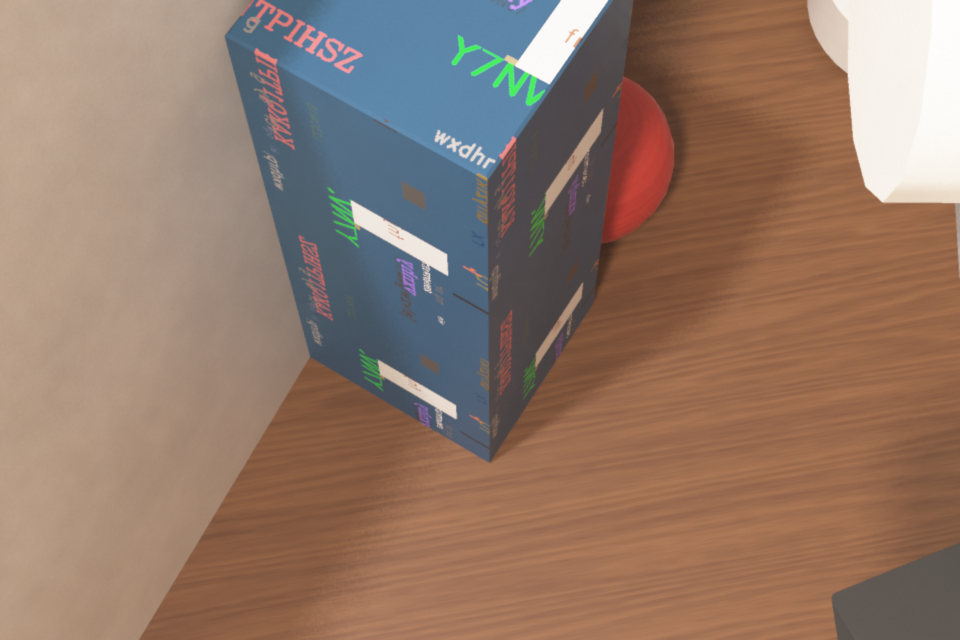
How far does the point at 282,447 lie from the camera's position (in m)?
0.570

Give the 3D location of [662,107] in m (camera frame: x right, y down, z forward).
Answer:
(0.065, -0.076, 0.619)

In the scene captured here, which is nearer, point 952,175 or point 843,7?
point 952,175

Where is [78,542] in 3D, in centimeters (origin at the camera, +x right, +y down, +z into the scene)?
(-10.6, 5.9, 45.7)

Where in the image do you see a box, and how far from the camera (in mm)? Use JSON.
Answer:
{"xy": [437, 188], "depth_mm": 401}

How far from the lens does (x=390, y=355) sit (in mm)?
529

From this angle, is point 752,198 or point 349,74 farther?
point 752,198

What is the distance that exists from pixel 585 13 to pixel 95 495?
18.0cm

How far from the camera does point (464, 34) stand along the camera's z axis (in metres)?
0.395

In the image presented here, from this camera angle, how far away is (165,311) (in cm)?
44.0

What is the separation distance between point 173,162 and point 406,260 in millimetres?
75

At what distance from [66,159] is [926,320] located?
33.4 centimetres

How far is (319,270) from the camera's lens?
499 mm

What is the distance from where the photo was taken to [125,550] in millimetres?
495

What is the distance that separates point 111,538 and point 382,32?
0.172m

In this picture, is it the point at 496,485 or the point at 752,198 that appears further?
the point at 752,198

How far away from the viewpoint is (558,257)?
0.495 metres

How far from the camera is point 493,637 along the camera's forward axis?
54.5 cm
